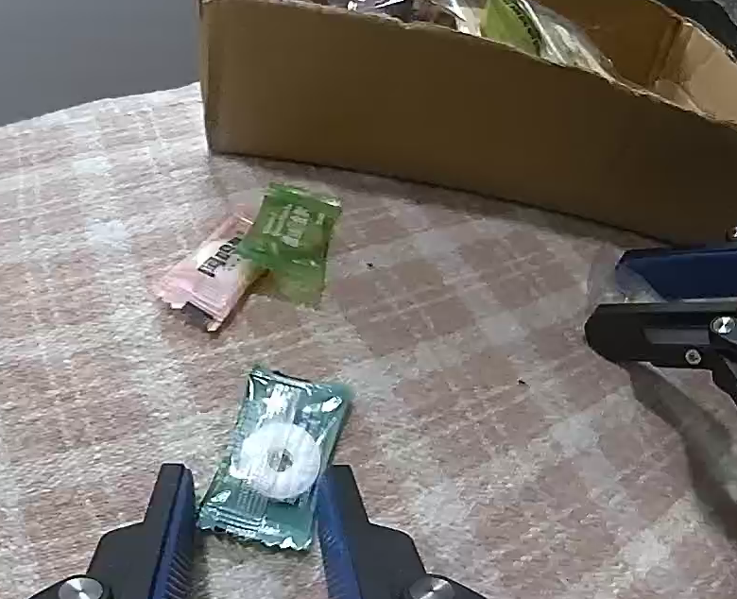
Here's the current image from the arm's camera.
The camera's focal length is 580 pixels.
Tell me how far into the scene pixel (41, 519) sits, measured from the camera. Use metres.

Roughly 0.106 m.

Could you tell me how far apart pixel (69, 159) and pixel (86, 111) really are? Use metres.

It's about 0.040 m.

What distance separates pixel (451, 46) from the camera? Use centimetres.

16.5 cm.

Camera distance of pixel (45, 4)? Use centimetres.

Pixel (45, 4) sits about 48.3 cm away.

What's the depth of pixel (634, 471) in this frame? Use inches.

The camera is 5.9 in from pixel (634, 471).

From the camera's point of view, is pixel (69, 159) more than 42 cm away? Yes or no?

No.

